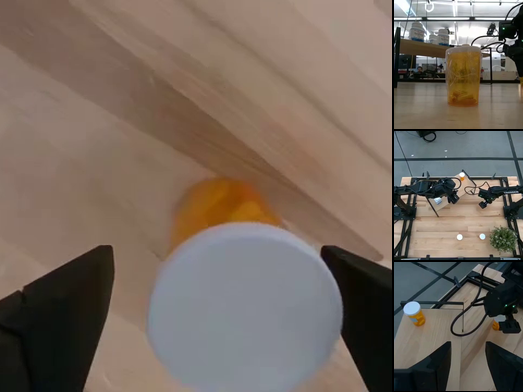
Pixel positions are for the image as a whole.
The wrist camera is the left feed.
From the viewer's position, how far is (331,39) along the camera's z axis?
0.126 metres

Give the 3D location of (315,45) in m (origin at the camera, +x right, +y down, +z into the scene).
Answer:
(0.042, -0.054, 0.126)

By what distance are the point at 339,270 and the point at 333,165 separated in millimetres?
56

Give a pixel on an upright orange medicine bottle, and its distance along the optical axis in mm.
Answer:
(240, 289), 79 mm

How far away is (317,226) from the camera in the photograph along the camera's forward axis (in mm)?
145

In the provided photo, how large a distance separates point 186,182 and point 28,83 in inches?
2.74

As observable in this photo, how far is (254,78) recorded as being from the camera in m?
0.129

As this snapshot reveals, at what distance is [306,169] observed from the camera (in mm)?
138

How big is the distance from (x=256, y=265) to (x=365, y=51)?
0.096 meters

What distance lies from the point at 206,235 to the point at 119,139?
2.83 inches

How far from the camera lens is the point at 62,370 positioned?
0.071m

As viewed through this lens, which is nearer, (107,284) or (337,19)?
(107,284)

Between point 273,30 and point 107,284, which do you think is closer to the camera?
point 107,284

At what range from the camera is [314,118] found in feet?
0.437

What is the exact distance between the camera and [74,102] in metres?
0.131

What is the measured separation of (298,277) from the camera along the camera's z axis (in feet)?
0.256

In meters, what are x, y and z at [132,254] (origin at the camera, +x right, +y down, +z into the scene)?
(-0.027, 0.024, 0.147)
